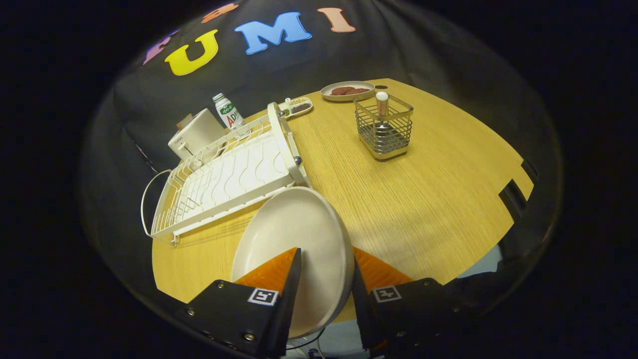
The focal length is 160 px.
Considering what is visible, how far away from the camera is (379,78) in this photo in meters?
0.74

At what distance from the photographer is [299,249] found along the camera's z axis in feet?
0.47

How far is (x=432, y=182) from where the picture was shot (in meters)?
0.20

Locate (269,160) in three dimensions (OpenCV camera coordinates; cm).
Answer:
(-11.1, -6.2, 32.7)

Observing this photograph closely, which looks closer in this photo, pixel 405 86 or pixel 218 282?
pixel 218 282

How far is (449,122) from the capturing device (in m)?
0.28

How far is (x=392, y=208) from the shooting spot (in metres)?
0.20

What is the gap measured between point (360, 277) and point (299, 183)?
14.1cm

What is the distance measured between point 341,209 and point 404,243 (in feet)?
0.33

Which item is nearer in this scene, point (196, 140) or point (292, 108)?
point (196, 140)

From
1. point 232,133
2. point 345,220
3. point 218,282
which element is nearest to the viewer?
point 218,282

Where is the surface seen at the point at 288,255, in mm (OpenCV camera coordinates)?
(-29, 68, 125)

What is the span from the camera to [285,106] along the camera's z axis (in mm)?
554

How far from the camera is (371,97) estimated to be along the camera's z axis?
454mm

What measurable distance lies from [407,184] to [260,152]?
0.32 m

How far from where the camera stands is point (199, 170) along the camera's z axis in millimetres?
398

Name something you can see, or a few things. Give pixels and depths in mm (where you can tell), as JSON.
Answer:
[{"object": "desk", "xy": [428, 199], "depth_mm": 190}, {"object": "tilted plate", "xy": [294, 235]}, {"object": "basket", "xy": [385, 135]}, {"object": "spoon", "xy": [382, 106], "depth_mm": 158}]

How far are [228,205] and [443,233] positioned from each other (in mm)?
283
